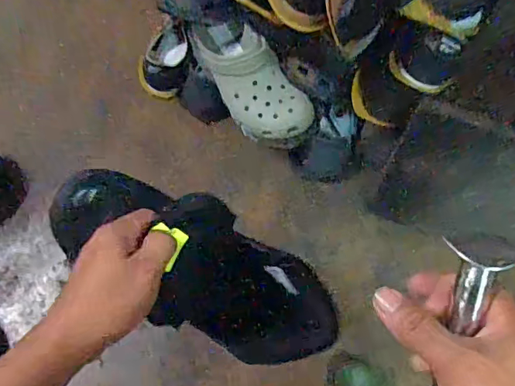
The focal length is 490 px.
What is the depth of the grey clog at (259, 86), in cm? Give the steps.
Opposite edges: (199, 25), (292, 148)
Physical size ≈ 25.0 cm
Size in pixels = √((292 − 199)² + (148 − 25)²) = 154 px
Depth = focal length × physical size ÷ size in pixels = 490 × 25.0 ÷ 154 = 79.5 cm
